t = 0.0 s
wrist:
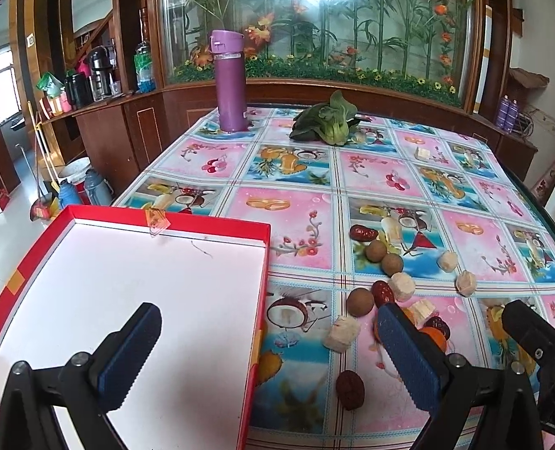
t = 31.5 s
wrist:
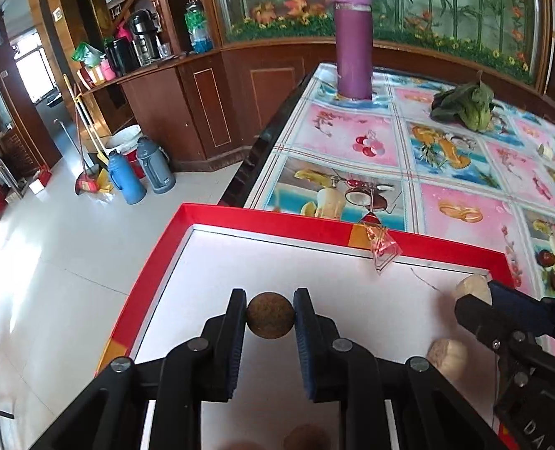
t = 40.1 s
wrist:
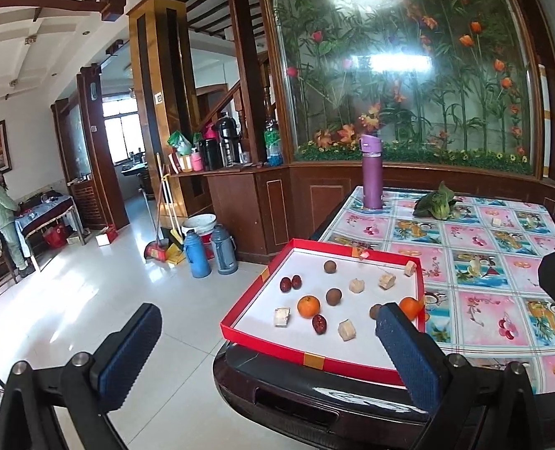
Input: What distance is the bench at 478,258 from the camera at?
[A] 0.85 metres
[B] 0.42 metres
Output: B
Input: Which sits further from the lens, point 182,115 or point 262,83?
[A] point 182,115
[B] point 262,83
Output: A
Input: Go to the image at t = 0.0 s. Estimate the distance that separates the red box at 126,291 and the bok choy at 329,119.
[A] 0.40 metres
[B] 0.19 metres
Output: A
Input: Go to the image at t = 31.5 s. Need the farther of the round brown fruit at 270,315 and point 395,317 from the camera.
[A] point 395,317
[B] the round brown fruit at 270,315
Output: A
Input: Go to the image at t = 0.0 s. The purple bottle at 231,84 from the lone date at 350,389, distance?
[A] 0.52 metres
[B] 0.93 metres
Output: A
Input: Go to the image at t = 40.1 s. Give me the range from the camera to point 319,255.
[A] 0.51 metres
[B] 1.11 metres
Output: A
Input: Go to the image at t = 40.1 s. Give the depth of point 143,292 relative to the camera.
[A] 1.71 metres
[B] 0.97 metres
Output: A
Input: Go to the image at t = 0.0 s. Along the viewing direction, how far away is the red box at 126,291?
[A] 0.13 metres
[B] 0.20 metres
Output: B
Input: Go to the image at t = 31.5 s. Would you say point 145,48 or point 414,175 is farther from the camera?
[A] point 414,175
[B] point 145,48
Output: B
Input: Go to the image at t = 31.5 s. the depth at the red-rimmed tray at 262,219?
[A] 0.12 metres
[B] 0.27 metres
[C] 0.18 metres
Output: C
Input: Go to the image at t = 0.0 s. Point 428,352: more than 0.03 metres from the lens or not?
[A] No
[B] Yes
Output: B
